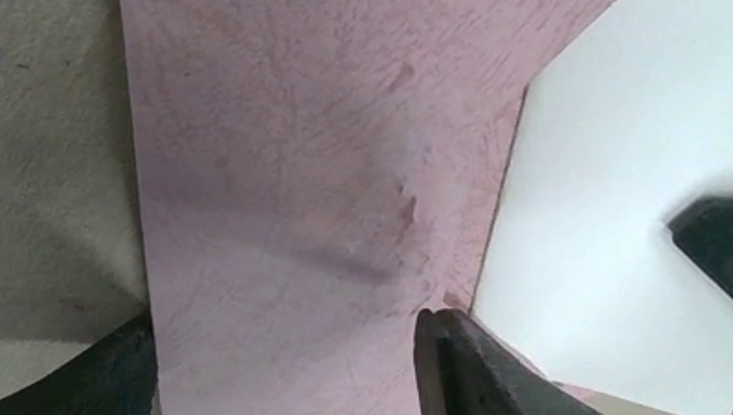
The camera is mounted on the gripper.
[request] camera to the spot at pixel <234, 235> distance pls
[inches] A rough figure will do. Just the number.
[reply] 5
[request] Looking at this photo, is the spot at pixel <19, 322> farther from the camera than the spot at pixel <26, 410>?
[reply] Yes
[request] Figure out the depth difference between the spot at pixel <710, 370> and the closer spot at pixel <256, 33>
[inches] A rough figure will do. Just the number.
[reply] 3
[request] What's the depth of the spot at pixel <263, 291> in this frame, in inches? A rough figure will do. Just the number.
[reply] 6
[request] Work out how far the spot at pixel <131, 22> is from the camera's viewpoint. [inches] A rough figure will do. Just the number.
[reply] 4
